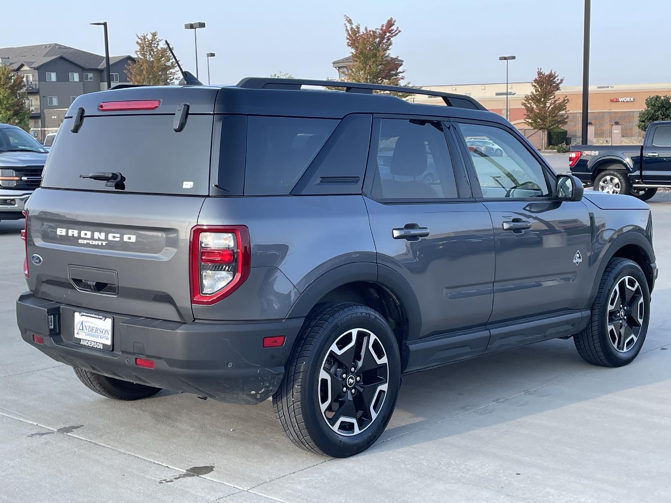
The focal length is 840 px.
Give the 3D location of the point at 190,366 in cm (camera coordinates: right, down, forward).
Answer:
(-69, 55, 398)

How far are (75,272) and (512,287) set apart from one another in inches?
105

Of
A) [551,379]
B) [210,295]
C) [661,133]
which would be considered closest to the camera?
[210,295]

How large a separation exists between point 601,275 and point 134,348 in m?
3.52

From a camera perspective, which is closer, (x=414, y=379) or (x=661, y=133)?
(x=414, y=379)

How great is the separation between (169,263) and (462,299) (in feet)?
6.15

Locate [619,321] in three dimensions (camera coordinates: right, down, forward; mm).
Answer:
(2121, 522, 6277)

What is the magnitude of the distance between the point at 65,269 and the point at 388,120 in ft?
6.49

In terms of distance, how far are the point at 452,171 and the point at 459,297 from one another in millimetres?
777

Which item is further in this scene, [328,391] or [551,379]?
[551,379]

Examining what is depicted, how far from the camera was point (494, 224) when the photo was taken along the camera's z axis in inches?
205

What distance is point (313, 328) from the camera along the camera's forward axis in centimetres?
424

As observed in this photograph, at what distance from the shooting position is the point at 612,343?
6.18m

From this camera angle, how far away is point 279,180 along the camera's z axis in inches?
166

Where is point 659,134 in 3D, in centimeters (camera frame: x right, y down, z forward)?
(764, -276, 1980)

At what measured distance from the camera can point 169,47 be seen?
18.9ft

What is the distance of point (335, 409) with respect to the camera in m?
4.43

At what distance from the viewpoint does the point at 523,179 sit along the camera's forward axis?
5703 mm

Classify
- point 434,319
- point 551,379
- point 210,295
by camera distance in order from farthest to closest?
point 551,379, point 434,319, point 210,295

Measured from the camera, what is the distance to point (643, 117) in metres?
35.6

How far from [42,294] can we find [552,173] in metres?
3.47

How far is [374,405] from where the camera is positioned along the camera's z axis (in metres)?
4.60
